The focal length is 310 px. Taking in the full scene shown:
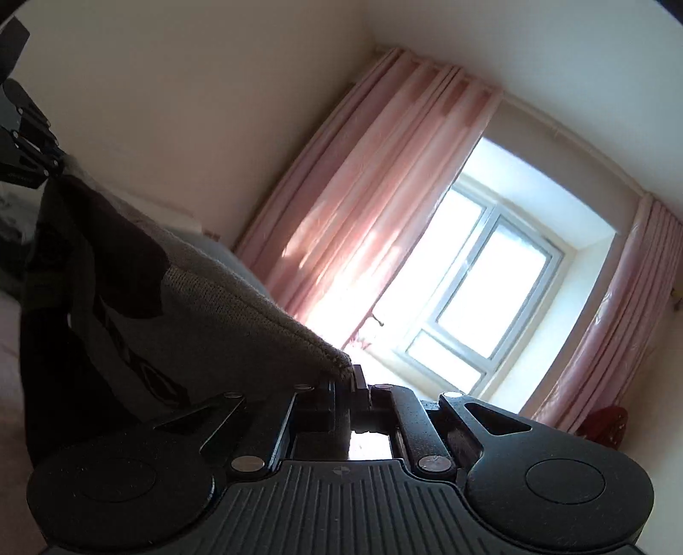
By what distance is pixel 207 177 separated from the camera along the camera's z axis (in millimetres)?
1739

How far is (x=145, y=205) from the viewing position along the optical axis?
1.330m

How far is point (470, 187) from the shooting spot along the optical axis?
241.9 centimetres

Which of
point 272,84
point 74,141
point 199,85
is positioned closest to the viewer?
point 74,141

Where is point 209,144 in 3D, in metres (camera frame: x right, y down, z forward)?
(-0.672, -0.849, 1.614)

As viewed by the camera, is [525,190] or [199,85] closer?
[199,85]

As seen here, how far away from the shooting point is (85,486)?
0.135ft

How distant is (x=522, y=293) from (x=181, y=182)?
2501 mm

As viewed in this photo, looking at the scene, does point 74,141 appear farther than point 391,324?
No

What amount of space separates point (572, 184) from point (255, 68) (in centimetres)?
219.5

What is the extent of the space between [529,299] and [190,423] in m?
2.661

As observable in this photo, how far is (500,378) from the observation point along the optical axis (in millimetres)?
2116

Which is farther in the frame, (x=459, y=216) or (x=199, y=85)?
(x=459, y=216)

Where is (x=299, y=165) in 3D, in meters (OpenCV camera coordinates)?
(-0.199, -0.867, 2.059)

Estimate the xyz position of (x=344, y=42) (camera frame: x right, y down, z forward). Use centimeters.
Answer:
(11.9, -192.9, 193.3)

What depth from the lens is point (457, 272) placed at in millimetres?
2377

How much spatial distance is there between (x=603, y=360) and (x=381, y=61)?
2.541 m

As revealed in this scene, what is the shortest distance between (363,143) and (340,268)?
32.54 inches

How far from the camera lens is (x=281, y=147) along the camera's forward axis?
6.923 ft

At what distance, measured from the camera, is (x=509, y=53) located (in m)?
1.461

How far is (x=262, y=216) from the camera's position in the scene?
216.0cm

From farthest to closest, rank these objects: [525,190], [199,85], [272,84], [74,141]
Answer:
[525,190] > [272,84] > [199,85] > [74,141]

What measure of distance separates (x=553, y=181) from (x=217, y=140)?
2.207 m
